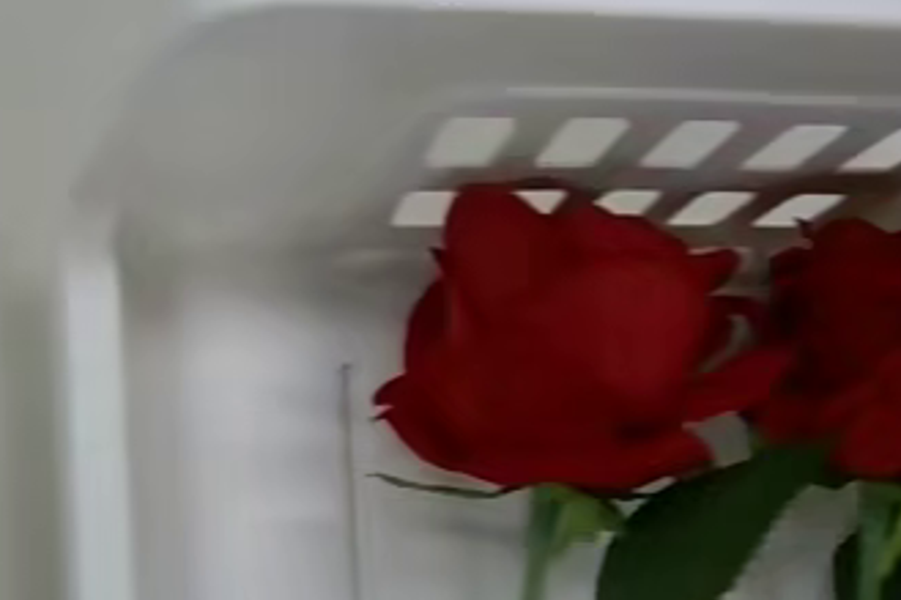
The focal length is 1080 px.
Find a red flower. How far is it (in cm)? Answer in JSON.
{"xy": [592, 346], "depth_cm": 22.2}
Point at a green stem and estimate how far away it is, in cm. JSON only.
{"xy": [874, 510], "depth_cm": 27.6}
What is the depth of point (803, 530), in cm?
30.4
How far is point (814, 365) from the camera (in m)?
0.24
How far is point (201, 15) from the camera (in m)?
0.17
